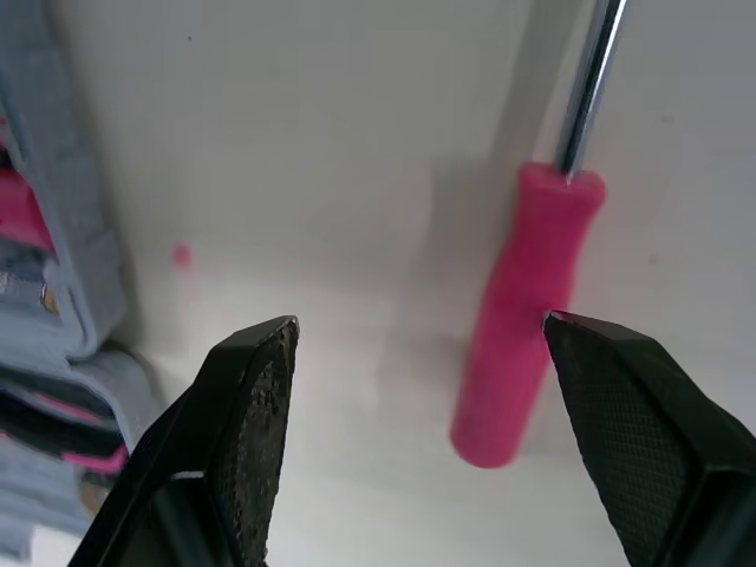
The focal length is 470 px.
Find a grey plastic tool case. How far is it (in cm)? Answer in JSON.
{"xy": [49, 345], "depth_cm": 14.7}
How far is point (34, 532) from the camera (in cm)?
24.3
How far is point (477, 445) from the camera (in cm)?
13.4
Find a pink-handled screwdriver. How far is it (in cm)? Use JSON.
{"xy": [560, 197], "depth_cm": 9.5}
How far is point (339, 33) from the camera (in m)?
0.096
